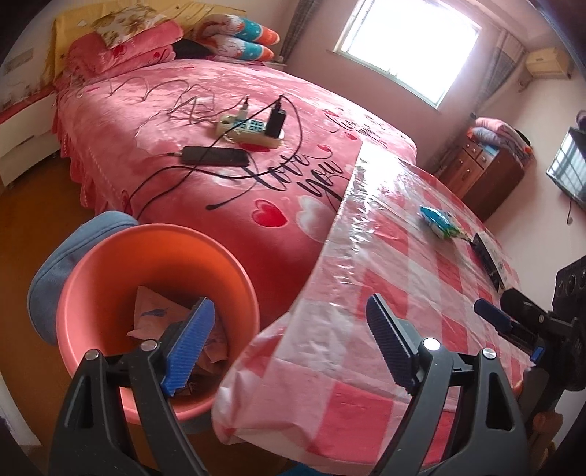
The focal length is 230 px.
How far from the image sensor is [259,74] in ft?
3.911

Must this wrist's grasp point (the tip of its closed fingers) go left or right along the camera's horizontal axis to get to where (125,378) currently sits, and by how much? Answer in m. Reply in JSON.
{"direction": "left", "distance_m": 0.059}

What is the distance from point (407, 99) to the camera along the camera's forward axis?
6.366 ft

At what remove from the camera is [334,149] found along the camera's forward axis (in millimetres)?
622

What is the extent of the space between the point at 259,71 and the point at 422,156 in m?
2.036

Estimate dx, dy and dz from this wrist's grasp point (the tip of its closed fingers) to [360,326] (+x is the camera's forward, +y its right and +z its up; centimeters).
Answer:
(3.1, 5.6, -3.4)

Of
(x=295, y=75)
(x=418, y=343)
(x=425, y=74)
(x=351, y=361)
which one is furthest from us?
(x=295, y=75)

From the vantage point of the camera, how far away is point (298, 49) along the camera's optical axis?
210.9 cm

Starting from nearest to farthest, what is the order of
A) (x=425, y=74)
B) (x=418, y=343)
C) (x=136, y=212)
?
(x=418, y=343) → (x=136, y=212) → (x=425, y=74)

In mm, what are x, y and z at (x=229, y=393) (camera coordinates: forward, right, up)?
(128, -43, -110)

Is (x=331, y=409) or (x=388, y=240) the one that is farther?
(x=388, y=240)

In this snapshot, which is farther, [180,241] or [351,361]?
[180,241]

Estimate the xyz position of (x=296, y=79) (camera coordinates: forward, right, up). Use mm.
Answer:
(1522, 58, 1330)

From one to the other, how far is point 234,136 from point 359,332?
49.7cm

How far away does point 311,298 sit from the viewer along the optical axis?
0.572 ft

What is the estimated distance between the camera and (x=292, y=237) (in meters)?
0.320

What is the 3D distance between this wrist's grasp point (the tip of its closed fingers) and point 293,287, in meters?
0.156

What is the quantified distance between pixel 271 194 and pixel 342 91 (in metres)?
2.623

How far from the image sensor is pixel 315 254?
0.313m

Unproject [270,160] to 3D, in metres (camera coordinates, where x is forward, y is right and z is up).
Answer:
(0.470, -0.042, 0.173)

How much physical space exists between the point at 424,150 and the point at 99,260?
9.469 feet

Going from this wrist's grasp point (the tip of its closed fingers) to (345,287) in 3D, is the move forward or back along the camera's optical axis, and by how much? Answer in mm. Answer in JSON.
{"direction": "forward", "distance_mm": 53}

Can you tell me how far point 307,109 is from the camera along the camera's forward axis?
0.831 metres

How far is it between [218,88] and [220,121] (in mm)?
456

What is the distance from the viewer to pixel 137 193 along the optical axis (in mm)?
335

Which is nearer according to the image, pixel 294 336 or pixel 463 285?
pixel 294 336

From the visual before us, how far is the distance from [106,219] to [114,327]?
5.99 inches
